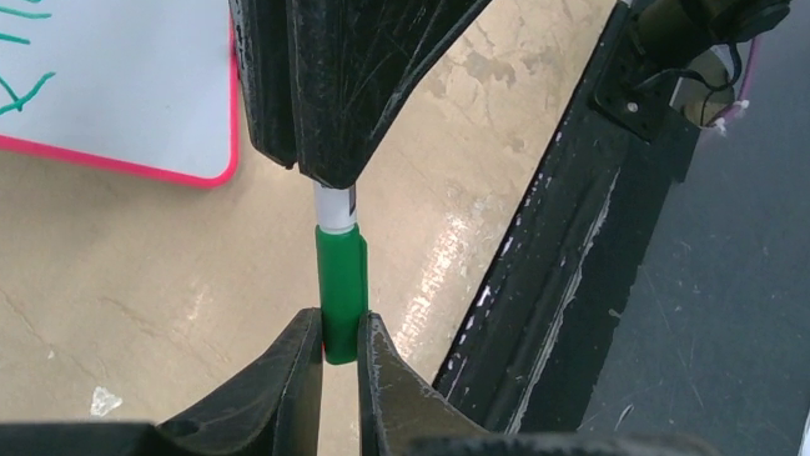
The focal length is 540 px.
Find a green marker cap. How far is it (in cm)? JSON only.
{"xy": [342, 285], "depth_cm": 13.7}
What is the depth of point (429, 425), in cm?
7.4
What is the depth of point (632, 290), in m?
0.433
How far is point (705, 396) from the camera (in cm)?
43.0
